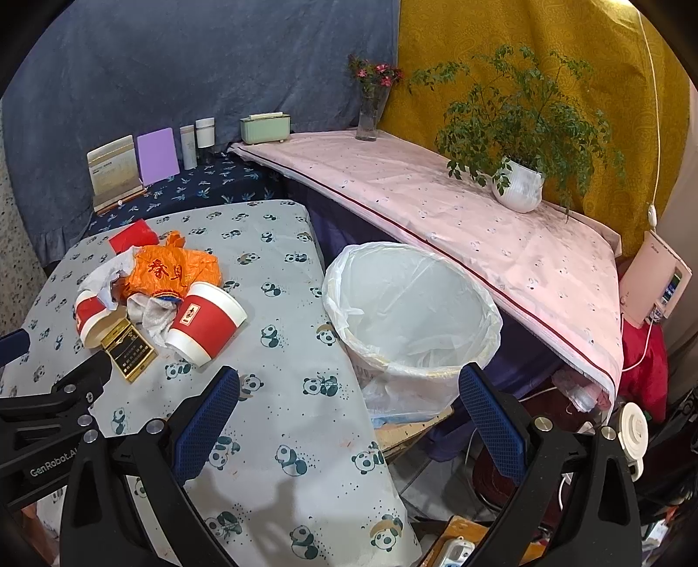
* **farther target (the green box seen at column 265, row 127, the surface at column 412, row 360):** the green box seen at column 265, row 127
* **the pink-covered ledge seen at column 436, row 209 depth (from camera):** 55 cm
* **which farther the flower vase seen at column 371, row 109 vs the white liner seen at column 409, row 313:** the flower vase
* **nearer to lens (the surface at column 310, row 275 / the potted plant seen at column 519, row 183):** the surface at column 310, row 275
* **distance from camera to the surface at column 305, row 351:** 29 cm
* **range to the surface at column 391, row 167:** 75 cm
